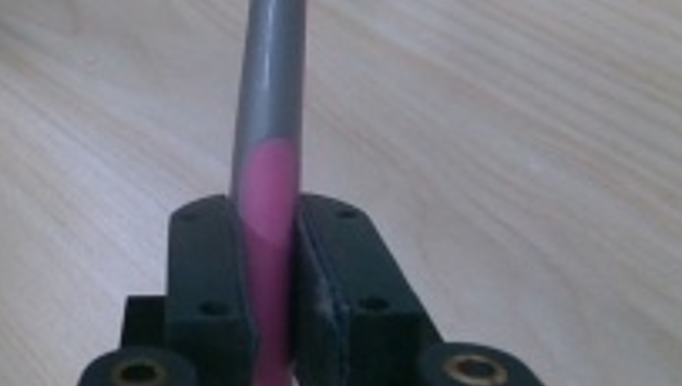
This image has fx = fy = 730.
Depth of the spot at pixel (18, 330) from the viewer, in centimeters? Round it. 17 cm
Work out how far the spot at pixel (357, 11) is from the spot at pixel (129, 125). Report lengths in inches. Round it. 3 in
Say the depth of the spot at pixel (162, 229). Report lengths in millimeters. 183 mm
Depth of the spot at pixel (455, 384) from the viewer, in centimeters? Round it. 7 cm
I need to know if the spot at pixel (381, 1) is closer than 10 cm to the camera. no
